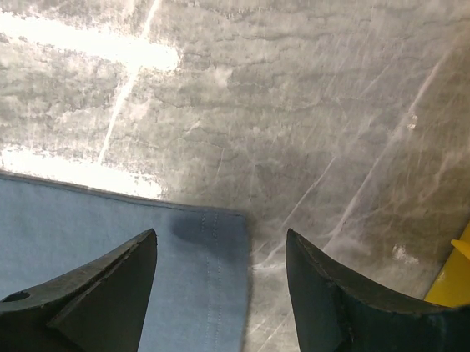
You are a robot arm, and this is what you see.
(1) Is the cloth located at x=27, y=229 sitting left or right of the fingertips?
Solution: The lateral correction needed for the cloth located at x=27, y=229 is to the left.
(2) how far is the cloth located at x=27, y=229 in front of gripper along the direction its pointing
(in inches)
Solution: The gripper's remaining advance to be level with the cloth located at x=27, y=229 is 0.6 in.
